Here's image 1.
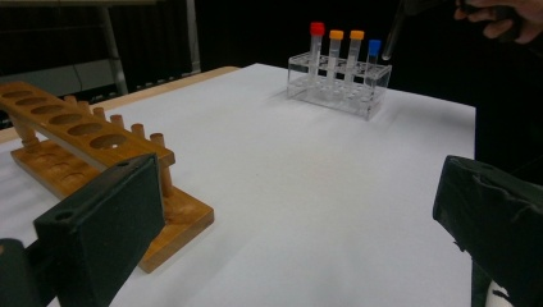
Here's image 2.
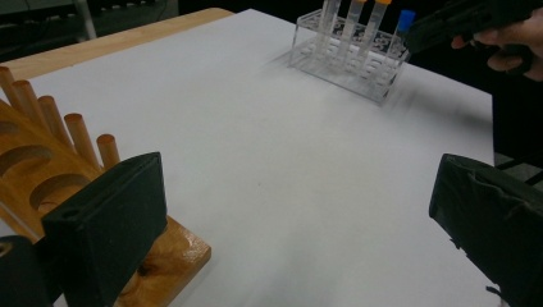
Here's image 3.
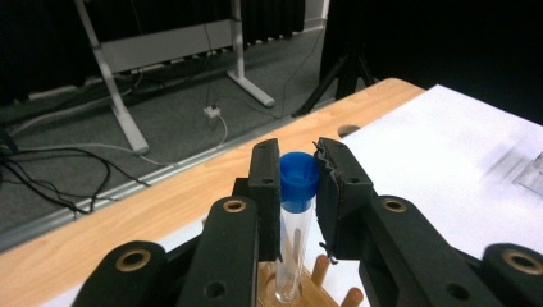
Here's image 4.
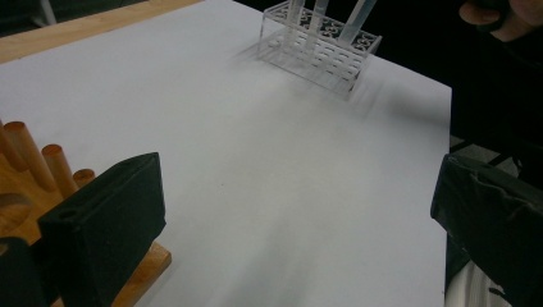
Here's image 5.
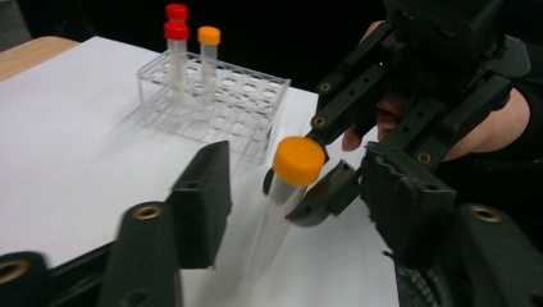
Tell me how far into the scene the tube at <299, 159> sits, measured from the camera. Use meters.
0.117m
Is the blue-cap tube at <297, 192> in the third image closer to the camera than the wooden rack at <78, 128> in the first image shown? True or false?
True
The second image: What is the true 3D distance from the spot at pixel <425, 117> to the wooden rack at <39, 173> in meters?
0.417m
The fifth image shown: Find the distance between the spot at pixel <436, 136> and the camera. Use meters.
0.130m
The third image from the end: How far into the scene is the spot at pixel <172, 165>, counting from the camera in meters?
1.272m
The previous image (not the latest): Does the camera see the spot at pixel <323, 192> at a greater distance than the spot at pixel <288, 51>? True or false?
False
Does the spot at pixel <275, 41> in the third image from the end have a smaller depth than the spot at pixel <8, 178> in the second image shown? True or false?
False
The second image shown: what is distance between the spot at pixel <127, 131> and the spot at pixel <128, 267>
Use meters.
0.242m
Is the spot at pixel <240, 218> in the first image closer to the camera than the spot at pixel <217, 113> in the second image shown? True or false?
True
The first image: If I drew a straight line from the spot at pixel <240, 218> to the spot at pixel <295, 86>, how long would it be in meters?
0.334m
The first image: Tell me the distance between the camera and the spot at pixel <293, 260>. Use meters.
0.211m
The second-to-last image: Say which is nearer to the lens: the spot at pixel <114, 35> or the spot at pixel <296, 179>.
The spot at pixel <296, 179>
